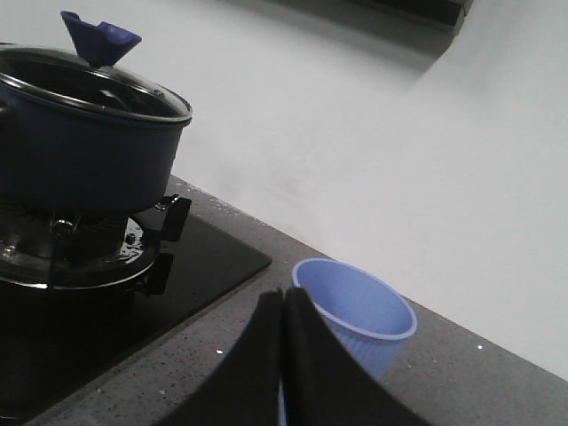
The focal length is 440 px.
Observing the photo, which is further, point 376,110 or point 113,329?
point 376,110

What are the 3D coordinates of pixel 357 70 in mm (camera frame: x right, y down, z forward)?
(91, -159, 526)

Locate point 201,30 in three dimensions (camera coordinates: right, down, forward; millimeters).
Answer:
(-109, -236, 604)

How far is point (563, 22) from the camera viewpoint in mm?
434

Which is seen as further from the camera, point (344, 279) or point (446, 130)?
point (446, 130)

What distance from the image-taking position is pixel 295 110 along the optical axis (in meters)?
0.567

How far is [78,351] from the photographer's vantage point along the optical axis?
29.1cm

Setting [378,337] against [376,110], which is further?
[376,110]

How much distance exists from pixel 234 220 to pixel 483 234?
0.305 meters

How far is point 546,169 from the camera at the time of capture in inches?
18.26

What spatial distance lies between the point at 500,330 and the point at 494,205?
148mm

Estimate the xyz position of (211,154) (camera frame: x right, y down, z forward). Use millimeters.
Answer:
(-101, -69, 632)

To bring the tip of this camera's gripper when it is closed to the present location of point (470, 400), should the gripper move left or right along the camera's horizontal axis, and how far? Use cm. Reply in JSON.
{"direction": "right", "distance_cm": 17.6}

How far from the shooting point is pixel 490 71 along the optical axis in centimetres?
46.8

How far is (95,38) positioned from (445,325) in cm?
47.3

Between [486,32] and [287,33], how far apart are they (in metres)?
0.231

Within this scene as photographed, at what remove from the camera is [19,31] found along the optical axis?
2.442ft

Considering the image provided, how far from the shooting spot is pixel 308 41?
545mm

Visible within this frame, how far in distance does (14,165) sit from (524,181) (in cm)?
47.6

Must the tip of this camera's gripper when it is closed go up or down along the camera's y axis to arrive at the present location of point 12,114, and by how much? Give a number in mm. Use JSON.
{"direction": "up", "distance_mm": 90}

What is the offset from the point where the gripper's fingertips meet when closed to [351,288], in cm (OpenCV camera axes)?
(4.9, 3.2, 20.6)

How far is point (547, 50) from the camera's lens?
44.4cm

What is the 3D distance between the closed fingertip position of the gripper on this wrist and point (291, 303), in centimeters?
1.8

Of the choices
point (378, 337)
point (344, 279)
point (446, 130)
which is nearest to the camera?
point (378, 337)

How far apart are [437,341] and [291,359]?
0.454 meters

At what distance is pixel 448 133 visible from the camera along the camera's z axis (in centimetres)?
49.5

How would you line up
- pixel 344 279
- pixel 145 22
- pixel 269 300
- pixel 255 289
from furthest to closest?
pixel 145 22 → pixel 255 289 → pixel 344 279 → pixel 269 300
